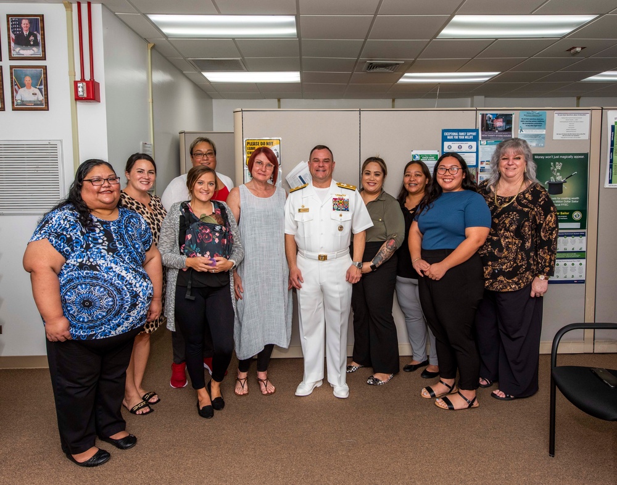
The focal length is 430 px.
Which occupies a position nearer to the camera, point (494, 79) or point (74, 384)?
point (74, 384)

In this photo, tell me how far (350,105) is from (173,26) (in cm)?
476

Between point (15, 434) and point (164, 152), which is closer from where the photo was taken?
point (15, 434)

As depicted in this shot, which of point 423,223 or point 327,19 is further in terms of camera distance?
point 327,19

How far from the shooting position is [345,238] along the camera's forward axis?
9.20ft

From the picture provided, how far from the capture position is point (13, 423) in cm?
260

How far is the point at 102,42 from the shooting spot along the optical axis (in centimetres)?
365

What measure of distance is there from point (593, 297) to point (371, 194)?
6.97 feet

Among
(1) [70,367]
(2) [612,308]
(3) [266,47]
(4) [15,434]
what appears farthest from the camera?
(3) [266,47]

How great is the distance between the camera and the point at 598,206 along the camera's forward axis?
3.53 m

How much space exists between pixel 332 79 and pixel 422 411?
5.49 m

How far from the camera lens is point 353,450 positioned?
2295 mm

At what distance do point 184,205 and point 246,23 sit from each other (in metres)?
2.72

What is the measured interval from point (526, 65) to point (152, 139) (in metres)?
5.09

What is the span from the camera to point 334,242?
2.76 metres

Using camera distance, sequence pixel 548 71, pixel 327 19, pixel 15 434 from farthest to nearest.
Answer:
pixel 548 71 → pixel 327 19 → pixel 15 434

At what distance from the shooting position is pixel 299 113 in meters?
3.42

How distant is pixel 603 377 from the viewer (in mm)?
2037

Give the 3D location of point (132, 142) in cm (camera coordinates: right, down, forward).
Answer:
(-175, -99, 430)

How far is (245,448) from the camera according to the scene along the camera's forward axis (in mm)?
2324

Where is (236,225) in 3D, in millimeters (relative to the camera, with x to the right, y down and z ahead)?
(-453, -107, 2723)

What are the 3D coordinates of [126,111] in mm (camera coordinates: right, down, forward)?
(-1738, -1248, 4133)

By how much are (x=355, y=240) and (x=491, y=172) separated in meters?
1.07
